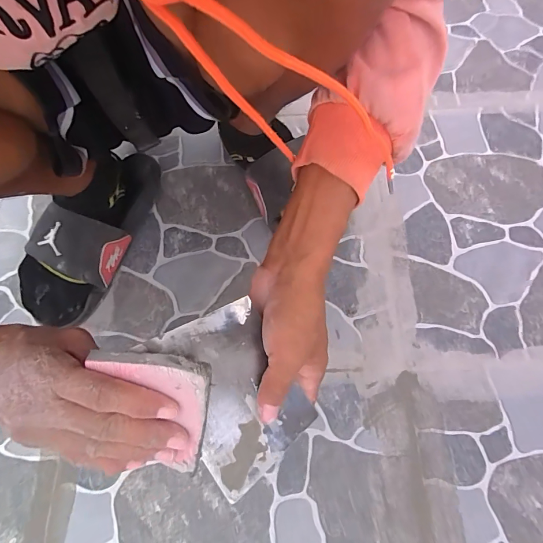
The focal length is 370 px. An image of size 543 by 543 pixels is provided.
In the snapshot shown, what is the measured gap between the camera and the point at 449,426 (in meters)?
0.40

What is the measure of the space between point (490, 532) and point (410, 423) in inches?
4.73

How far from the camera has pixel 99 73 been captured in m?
0.27

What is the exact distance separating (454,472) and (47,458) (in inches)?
17.50

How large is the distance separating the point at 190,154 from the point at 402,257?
13.65 inches

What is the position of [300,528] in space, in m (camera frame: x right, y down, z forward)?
(0.029, 0.264, 0.376)

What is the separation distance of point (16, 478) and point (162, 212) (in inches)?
13.88

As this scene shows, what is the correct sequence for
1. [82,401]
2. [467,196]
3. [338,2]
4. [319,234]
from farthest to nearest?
[467,196] > [319,234] > [82,401] > [338,2]

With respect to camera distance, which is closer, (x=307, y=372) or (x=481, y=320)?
(x=307, y=372)

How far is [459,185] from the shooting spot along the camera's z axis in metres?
0.51

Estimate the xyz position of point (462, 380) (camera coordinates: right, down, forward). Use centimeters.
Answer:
(22.1, 12.6, 42.1)

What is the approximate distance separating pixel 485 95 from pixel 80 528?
0.77m

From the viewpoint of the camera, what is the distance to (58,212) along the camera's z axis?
0.43 meters

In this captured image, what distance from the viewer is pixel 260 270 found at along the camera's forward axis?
0.951 feet

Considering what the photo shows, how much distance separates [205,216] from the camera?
513mm

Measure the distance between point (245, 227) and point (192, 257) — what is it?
0.274ft

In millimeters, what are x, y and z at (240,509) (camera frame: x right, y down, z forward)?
(-33, 249, 382)

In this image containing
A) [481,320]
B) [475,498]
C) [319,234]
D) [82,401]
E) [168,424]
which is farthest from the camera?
[481,320]

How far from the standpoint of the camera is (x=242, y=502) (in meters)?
0.38

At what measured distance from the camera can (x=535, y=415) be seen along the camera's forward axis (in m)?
0.41

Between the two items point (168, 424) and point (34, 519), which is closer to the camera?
point (168, 424)

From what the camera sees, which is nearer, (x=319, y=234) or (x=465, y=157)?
(x=319, y=234)

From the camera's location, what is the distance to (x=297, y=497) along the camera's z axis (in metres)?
0.39
